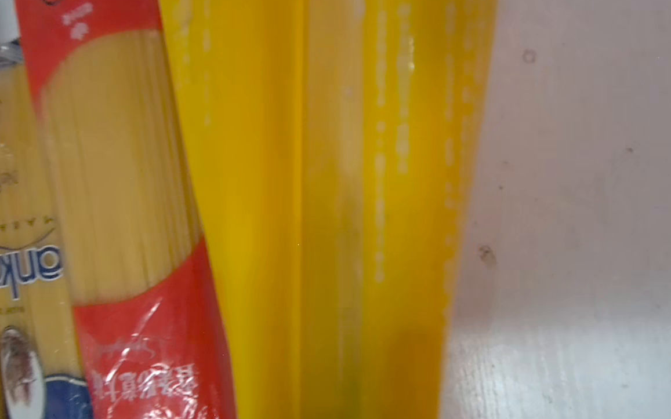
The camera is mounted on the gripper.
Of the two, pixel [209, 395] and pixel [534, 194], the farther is pixel [209, 395].
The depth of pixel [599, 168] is 14.0 centimetres.
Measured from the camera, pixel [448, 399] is 16.2 centimetres away.
